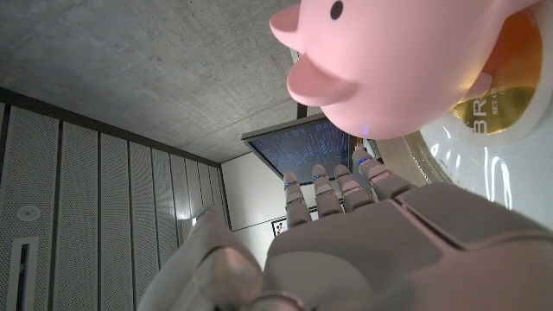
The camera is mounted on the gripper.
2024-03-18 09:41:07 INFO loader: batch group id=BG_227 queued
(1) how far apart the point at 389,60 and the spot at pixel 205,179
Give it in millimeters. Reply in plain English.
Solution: About 2468 mm apart.
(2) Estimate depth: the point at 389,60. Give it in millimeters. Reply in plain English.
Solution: The camera is 97 mm from the point at 389,60.
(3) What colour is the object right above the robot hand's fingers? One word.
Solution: Pink
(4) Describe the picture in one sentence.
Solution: A grey robotic hand reaches out near a smooth pink toy-like object and a container with a gold and orange label, in a room with a concrete ceiling, panelled wall and a dark screen.
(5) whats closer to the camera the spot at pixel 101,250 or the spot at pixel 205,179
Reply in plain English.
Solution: The spot at pixel 101,250, it seems.
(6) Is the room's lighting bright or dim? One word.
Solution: Dim
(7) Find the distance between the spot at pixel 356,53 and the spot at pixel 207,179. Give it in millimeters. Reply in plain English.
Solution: Best guess: 2492 mm.
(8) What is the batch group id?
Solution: BG_227
